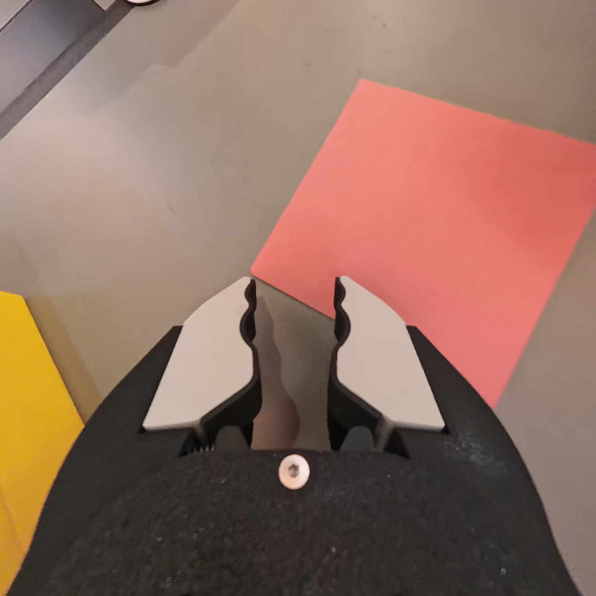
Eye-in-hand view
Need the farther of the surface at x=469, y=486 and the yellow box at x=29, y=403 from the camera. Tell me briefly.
It would be the yellow box at x=29, y=403.
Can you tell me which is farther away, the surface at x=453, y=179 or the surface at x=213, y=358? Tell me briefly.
The surface at x=453, y=179 is further away.
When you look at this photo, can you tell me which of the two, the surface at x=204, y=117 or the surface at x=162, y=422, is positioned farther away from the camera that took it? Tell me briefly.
the surface at x=204, y=117
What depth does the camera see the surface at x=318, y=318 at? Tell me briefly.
Close to 151 mm.
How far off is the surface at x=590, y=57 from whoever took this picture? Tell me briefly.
Estimated at 146 mm.
